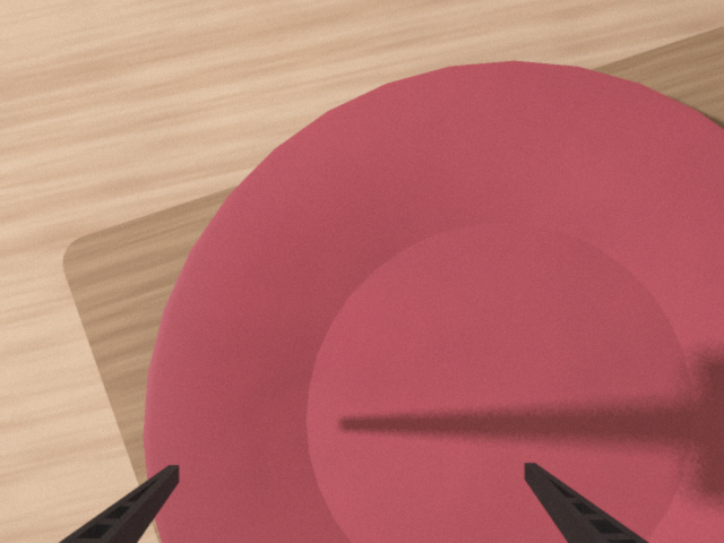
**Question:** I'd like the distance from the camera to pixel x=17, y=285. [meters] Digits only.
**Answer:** 0.175

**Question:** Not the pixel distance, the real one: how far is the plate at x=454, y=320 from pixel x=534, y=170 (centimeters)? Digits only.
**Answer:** 6.2

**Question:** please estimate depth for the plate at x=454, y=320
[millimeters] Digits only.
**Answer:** 175

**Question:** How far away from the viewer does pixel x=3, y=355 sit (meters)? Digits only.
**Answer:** 0.176

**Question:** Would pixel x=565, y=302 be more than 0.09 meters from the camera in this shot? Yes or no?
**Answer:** Yes.

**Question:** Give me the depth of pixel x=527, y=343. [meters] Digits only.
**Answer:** 0.175

